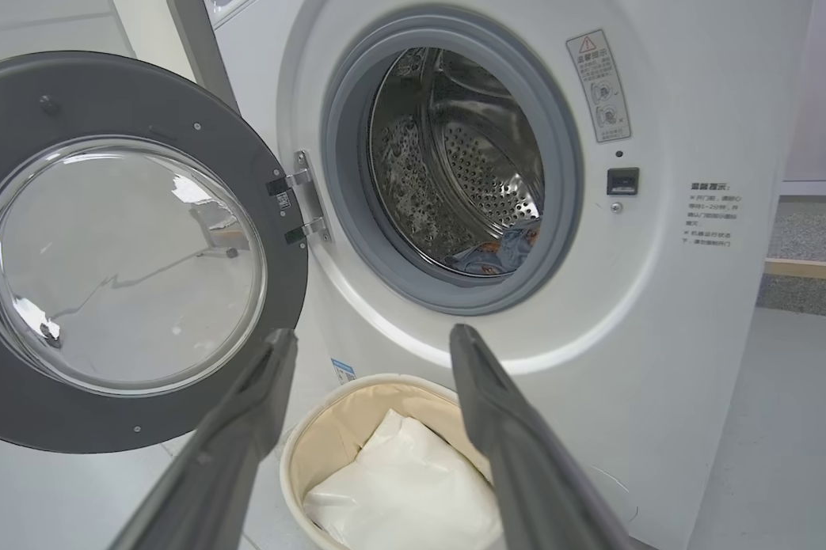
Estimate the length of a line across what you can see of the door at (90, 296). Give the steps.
Real span ≈ 44.4 cm
Edges: (90, 52), (90, 453)
Span in pixels = 453 − 52 = 401 px
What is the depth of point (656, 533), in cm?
45.5
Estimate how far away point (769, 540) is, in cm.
46.8
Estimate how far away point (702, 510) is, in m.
0.521
